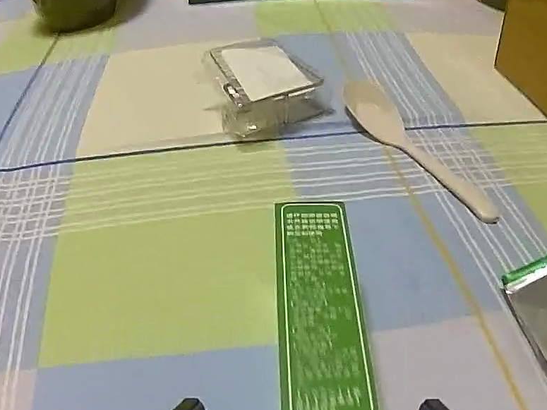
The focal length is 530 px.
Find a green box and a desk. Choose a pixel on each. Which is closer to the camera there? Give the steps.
Green box: pixel (330, 355), depth ≈ 17.0 cm
Desk: pixel (126, 271), depth ≈ 27.0 cm
Comparison: 17.0 < 27.0
Answer: green box
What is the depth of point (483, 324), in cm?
25.5
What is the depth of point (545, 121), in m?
0.40
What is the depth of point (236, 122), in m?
0.35
